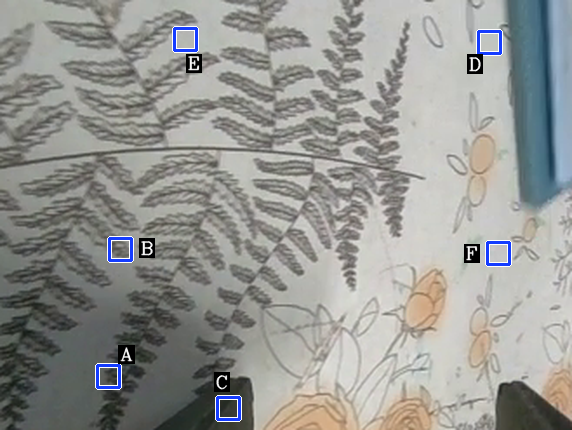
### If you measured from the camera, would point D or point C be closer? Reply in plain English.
Looking at point D and point C, what sits nearer the lens is point C.

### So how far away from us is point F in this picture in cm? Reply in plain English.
The distance between the camera and point F comes out to 22.1 cm.

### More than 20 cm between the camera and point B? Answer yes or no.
no

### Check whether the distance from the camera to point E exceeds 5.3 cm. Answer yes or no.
yes

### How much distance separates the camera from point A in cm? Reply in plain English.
Relative to the camera, point A sits at a depth of 13.0 cm.

